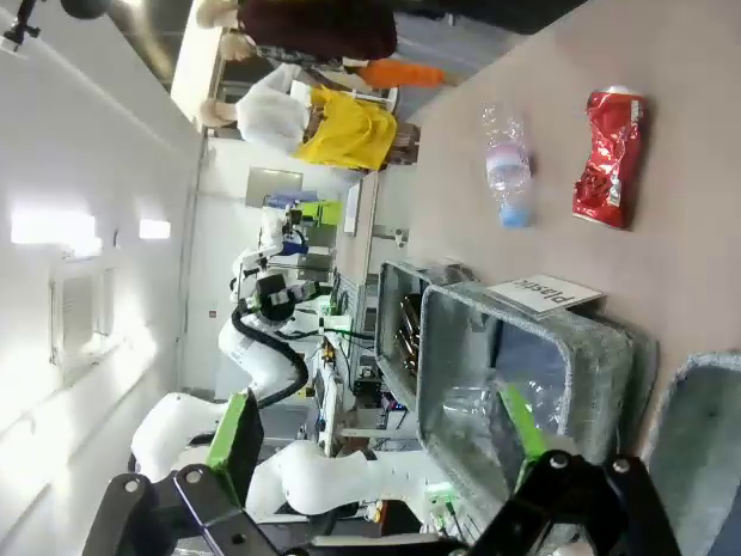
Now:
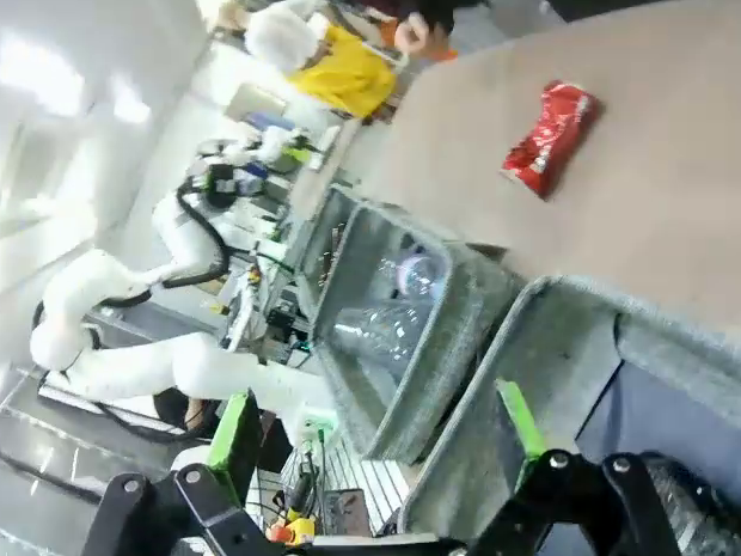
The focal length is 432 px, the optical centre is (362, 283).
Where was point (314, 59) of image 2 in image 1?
[311, 128]
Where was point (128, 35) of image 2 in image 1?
[125, 160]
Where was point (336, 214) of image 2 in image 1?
[397, 289]
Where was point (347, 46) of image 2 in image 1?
[337, 103]
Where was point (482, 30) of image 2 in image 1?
[460, 42]
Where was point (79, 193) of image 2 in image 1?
[131, 323]
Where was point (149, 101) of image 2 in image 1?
[169, 214]
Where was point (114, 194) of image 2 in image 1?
[165, 313]
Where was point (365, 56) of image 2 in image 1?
[358, 108]
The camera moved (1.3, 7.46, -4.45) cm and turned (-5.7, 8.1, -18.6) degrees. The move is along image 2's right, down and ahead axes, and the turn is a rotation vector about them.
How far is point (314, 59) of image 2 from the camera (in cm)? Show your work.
In image 1: (311, 128)
Lens distortion: too large to triangulate
Depth ≈ 213.8 cm
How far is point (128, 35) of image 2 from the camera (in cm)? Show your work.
In image 1: (125, 160)
Lens distortion: too large to triangulate
Depth ≈ 278.8 cm
